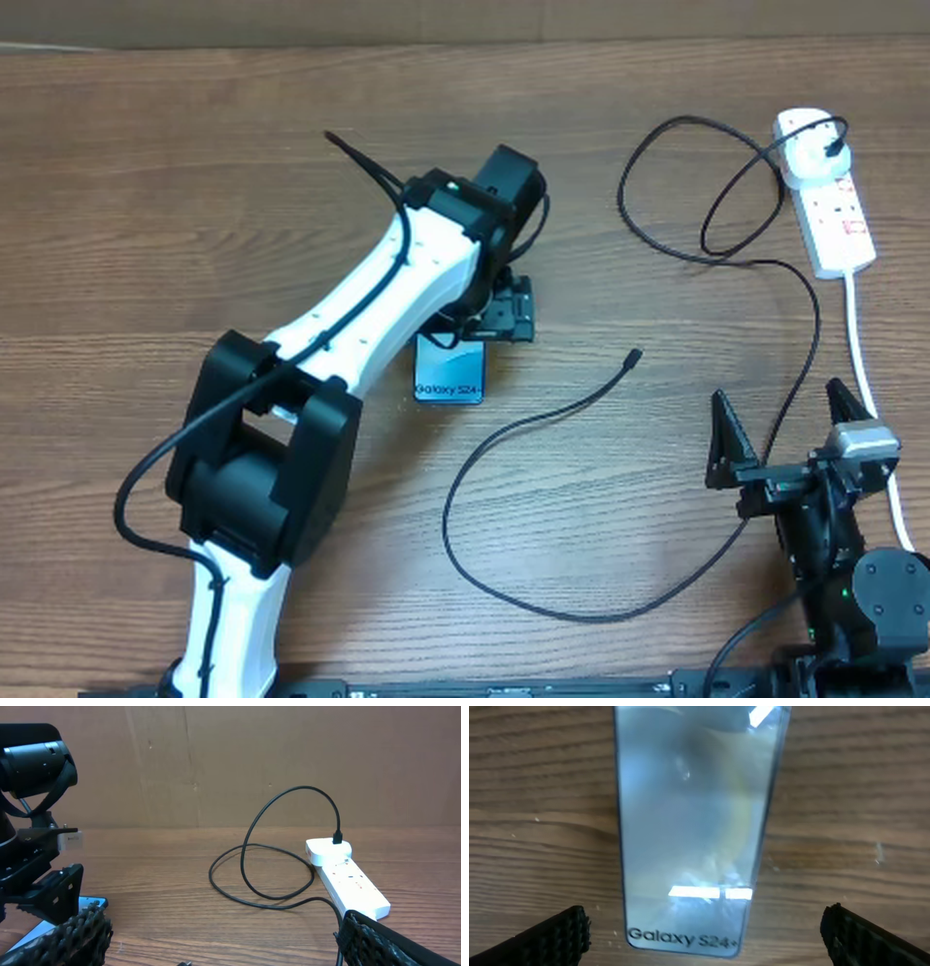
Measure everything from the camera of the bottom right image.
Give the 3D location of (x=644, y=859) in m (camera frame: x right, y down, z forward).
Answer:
(-0.030, 0.012, 0.127)

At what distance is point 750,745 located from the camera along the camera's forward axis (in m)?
0.104

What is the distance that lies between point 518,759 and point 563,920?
0.093 m

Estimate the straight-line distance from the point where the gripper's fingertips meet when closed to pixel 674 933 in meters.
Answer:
0.058

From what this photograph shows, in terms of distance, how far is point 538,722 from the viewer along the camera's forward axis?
112 millimetres

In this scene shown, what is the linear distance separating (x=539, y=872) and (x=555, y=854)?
0.019 m

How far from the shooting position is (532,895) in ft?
0.497

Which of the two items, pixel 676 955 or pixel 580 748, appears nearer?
pixel 580 748

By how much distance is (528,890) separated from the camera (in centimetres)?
15.0

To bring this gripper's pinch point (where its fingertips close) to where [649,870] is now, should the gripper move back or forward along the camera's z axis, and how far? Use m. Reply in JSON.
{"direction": "forward", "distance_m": 0.034}

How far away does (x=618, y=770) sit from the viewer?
4.39 inches

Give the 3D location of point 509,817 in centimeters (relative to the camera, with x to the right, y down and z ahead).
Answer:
(-10.9, -1.1, 13.2)

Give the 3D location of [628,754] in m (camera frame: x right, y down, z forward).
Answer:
(-0.033, -0.038, 0.107)

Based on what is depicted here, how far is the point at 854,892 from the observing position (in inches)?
5.52

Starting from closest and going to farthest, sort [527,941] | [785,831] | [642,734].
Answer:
1. [527,941]
2. [642,734]
3. [785,831]

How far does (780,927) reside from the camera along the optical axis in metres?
0.153

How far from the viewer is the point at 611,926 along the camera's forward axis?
0.158 meters

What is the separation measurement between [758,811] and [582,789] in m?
0.092

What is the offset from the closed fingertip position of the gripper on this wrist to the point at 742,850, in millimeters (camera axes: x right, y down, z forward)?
(23, -27, 28)

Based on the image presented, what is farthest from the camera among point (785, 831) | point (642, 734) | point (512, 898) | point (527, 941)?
point (512, 898)

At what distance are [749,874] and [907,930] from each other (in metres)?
0.116

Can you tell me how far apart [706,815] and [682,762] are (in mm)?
27

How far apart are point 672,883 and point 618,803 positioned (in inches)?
2.06

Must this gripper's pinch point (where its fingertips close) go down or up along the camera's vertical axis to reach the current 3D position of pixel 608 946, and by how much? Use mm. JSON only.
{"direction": "down", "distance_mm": 45}

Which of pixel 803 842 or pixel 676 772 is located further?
pixel 803 842

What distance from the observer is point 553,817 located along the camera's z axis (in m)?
0.130
